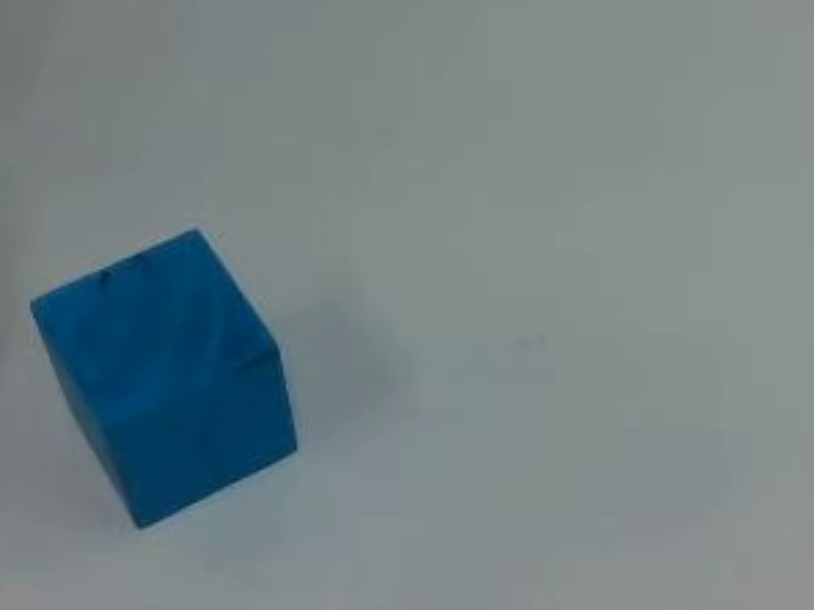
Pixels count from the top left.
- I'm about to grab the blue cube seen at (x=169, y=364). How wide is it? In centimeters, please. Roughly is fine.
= 5
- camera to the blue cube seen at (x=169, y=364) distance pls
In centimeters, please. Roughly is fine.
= 43
